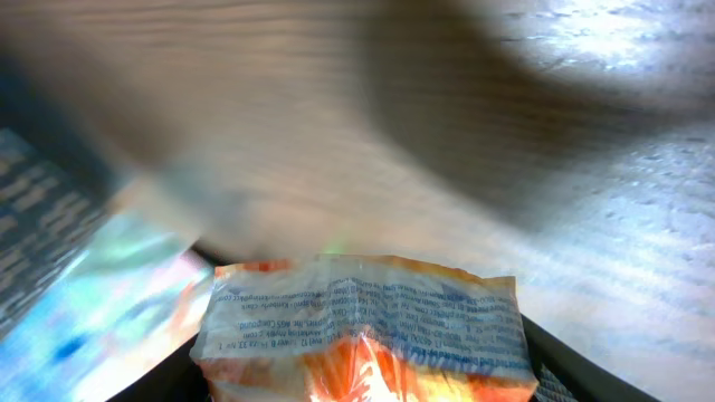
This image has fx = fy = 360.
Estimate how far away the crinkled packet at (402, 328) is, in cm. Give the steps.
Actual size ≈ 6.5 cm
Edge pixels: (201, 328), (522, 328)
Apparent size = 522 - 201 = 321 px
Distance = focal length · actual size / apparent size = 360 · 6.5 / 321 = 7.3 cm
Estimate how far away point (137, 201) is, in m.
0.513
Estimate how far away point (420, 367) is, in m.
0.065
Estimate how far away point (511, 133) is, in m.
0.085
